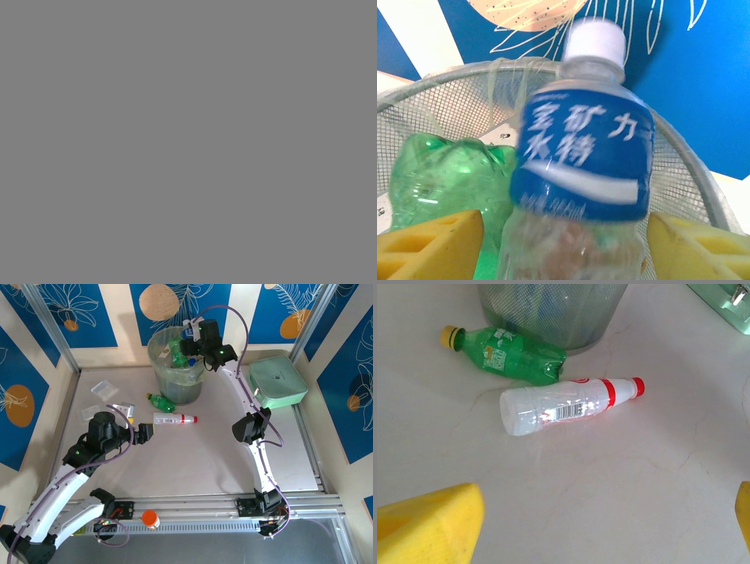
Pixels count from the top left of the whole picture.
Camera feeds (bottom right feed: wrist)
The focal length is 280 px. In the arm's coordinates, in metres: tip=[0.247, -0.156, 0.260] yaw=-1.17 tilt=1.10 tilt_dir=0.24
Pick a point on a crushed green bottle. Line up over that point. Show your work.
Crushed green bottle: at (509, 354)
Where the gripper would land: (541, 562)
Offset right in the picture ≈ -0.073 m
Offset up in the picture ≈ 0.220 m
Picture right, in the arm's axes = (cos(yaw), sin(yaw)) = (cos(-1.17), sin(-1.17)) = (0.390, -0.921)
Picture up, in the arm's axes = (-sin(yaw), cos(yaw)) = (0.921, 0.390)
Move = offset right × picture right + offset up × picture up = -0.073 × (0.390, -0.921) + 0.220 × (0.921, 0.390) = (0.174, 0.153) m
New position = tip + move = (0.247, -0.156) + (0.174, 0.153) = (0.421, -0.003) m
Distance to move = √(0.174² + 0.153²) = 0.232 m
Lined up before the move (within 0.02 m)? 0.232 ≥ 0.02, so no
